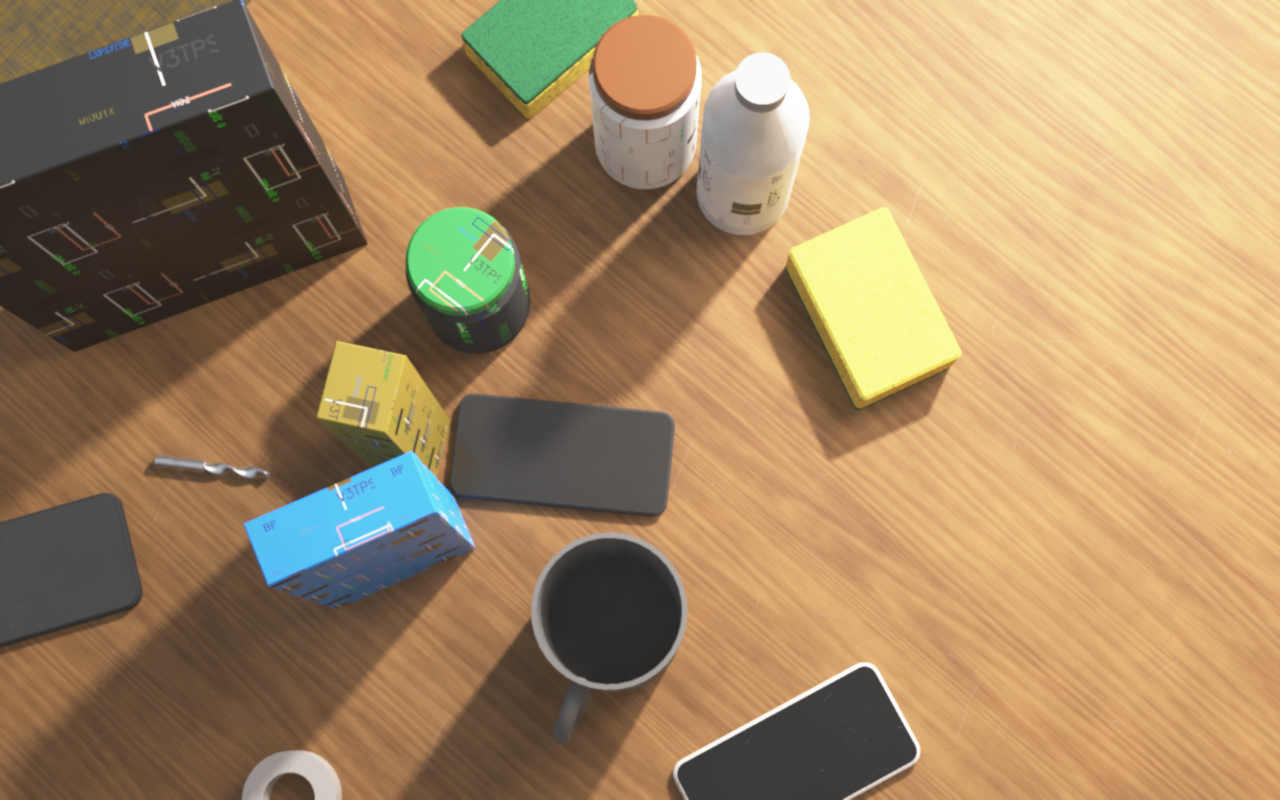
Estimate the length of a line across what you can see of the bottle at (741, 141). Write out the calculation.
Real size ≈ 6.0 cm
Endpoints: (701, 131), (800, 156)
Size in the image = √((800 - 701)² + (156 - 131)²) = 102 px
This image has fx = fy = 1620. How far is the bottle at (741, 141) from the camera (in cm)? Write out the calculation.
Distance from the camera = focal length × real size / size in the image = 1620 × 6.0 / 102 = 95.3 cm
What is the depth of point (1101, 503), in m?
1.041
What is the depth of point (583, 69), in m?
1.091
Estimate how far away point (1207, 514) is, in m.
1.039
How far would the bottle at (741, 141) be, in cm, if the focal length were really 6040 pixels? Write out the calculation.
Distance from the camera = focal length × real size / size in the image = 6040 × 6.0 / 102 = 355.3 cm
